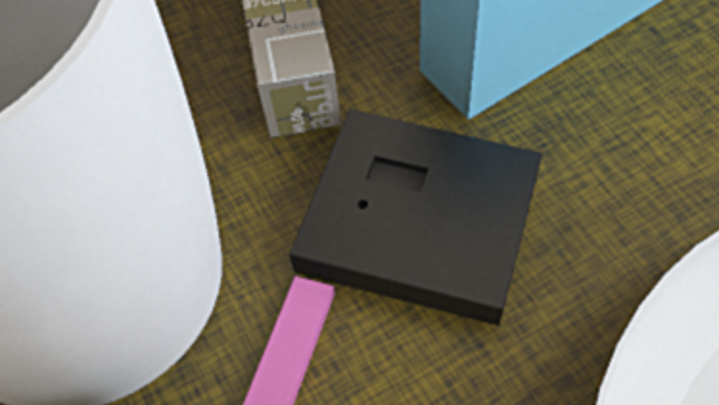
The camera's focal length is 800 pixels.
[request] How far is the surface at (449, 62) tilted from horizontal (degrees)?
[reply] 90
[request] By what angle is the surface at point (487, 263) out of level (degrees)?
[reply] 0
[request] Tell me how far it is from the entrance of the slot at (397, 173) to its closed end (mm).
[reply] 5
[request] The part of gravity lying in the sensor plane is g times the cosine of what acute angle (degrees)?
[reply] 58
